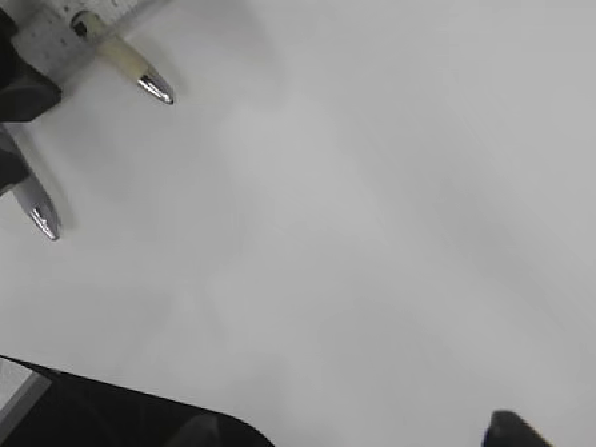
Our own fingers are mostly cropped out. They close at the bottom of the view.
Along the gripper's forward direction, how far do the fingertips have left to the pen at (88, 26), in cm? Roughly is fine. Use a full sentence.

Moving straight along its axis, the tool tip reaches the level of the pen at (88, 26) after 23cm.

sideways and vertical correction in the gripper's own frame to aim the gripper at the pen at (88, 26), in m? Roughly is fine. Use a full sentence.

The sideways and vertical offset from the gripper's axis to the pen at (88, 26) is 0.11m to the left and 0.06m up.

